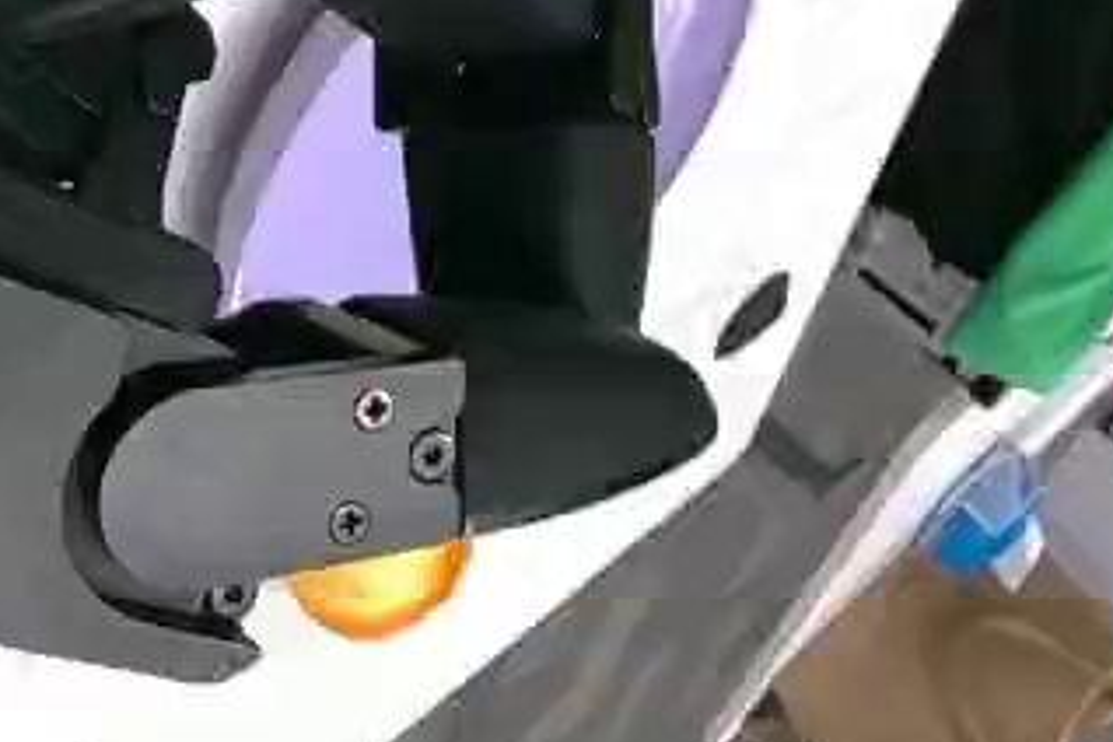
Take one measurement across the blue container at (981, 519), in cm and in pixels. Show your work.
Actual size ≈ 12.4 cm
Opposite edges: (941, 563), (1030, 464)
Size in the image = √((1030 - 941)² + (563 - 464)²) = 133 px
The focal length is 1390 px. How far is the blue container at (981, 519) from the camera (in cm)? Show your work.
Distance = focal length · actual size / size in the image = 1390 · 12.4 / 133 = 129.6 cm
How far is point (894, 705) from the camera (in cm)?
123.3
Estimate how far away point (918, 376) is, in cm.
111.0
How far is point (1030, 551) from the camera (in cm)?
126.9
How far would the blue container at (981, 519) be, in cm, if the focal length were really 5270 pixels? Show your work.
Distance = focal length · actual size / size in the image = 5270 · 12.4 / 133 = 491.3 cm
